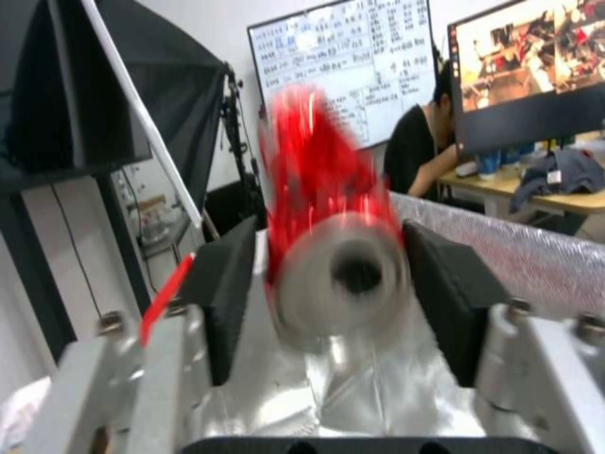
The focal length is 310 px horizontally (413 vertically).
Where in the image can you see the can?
(327,239)

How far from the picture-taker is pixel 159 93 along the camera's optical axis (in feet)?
3.413

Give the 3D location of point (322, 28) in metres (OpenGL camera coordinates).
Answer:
(0.139, 1.110, -2.275)

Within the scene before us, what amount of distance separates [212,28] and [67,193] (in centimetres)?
166.8

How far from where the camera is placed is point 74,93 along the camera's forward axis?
2.614ft

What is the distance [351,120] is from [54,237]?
2.048m

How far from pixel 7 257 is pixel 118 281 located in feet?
1.244

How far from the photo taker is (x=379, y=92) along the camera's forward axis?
2.432 meters

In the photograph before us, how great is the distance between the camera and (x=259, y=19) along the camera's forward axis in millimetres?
2266

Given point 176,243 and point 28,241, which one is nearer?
point 28,241

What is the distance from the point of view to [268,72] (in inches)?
88.43

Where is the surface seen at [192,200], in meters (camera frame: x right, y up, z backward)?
(-0.400, 0.069, -1.093)

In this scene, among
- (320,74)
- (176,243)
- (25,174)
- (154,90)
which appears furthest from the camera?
(320,74)

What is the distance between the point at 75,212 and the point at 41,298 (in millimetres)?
294

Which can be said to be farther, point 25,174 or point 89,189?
point 89,189

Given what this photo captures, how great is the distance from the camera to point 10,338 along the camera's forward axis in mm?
691

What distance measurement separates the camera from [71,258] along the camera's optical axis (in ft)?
2.779

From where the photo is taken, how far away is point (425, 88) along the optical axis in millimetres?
2507
